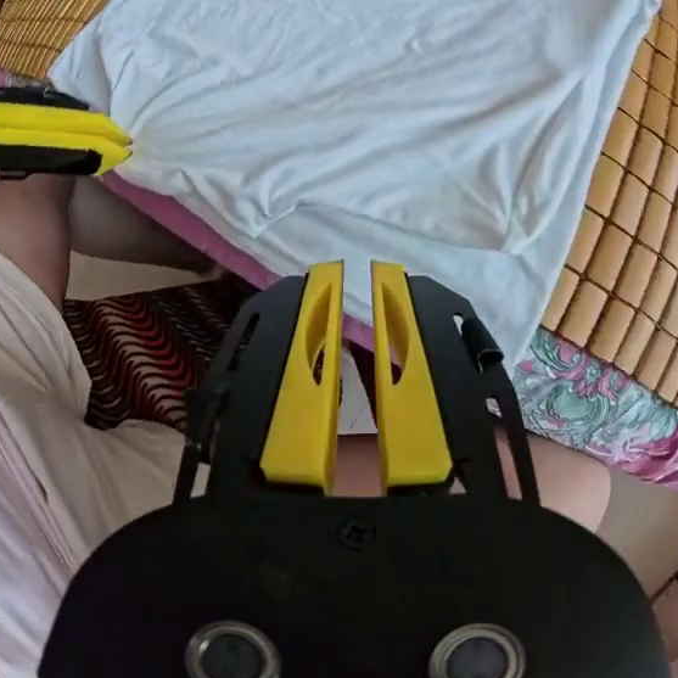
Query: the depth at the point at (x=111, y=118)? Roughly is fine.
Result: 0.21 m.
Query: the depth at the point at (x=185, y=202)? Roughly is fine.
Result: 0.22 m.
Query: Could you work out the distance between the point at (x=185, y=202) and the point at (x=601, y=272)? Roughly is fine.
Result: 0.30 m.
